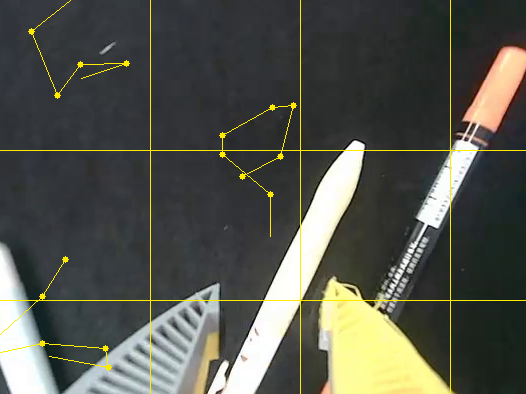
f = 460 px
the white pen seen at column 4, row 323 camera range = 146 mm
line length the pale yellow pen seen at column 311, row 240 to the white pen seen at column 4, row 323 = 103 mm
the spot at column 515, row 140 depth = 151 mm
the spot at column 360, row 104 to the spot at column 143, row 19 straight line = 73 mm
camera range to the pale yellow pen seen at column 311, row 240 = 145 mm
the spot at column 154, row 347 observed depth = 97 mm
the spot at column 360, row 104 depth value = 147 mm
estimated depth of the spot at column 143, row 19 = 140 mm
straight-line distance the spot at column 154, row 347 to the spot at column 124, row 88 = 84 mm
